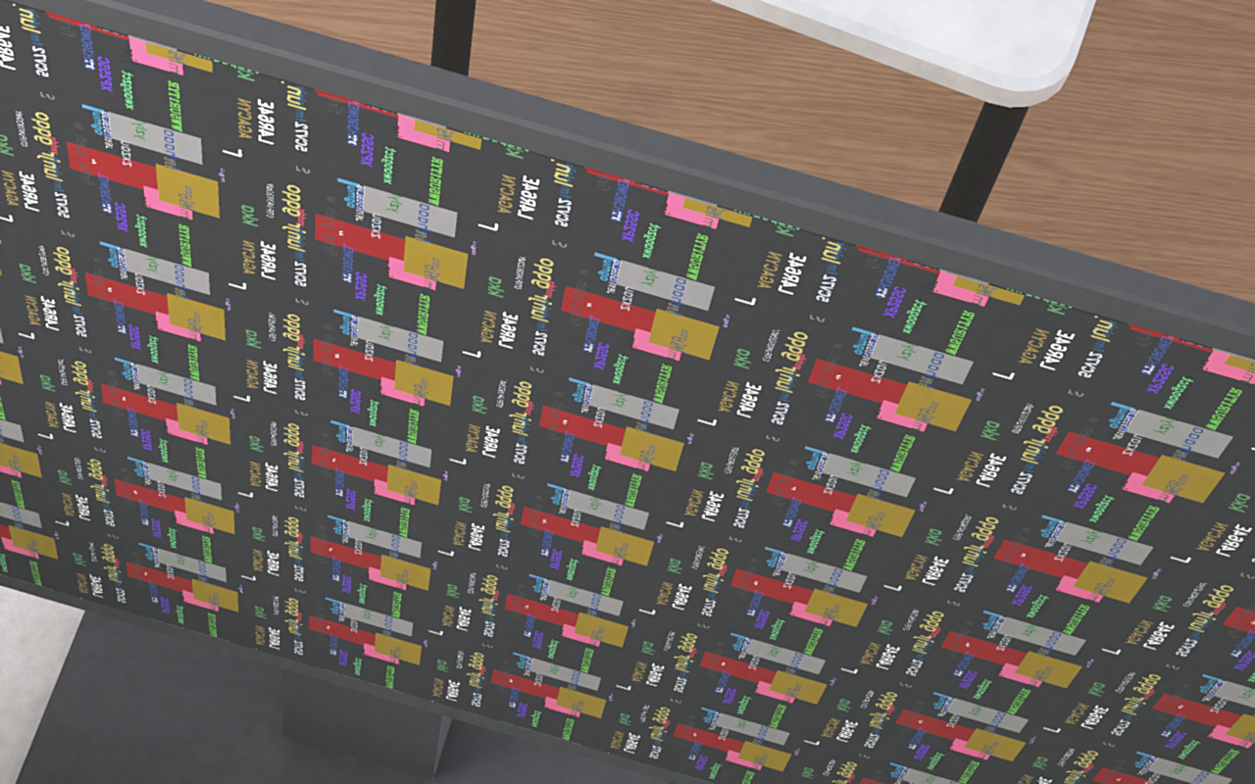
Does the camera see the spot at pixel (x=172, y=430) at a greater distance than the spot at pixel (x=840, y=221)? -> Yes
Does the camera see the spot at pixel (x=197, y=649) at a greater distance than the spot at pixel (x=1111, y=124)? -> No
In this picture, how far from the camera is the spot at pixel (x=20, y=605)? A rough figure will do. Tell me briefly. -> Roughly 92 cm from the viewpoint.
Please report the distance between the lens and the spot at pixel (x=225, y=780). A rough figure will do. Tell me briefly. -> Depth: 89 cm.
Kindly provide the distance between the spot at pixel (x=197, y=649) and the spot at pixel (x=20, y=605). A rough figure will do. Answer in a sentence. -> It comes to 7 cm.
